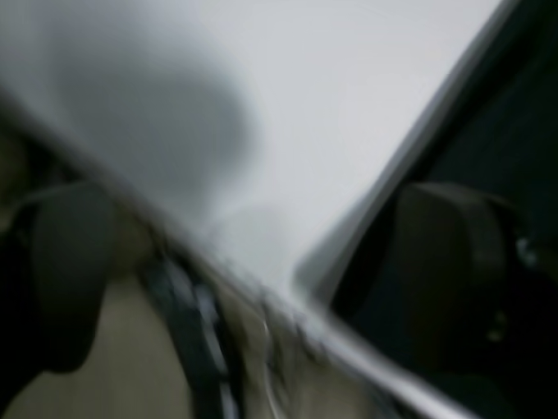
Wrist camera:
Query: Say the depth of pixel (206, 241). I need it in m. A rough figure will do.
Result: 0.19
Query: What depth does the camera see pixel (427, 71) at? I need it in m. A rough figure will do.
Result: 0.18
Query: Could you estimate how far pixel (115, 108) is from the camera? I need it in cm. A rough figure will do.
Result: 19
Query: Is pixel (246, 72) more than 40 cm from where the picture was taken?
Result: Nope
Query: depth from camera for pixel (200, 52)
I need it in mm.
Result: 187
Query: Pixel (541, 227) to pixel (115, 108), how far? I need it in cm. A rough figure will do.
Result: 18
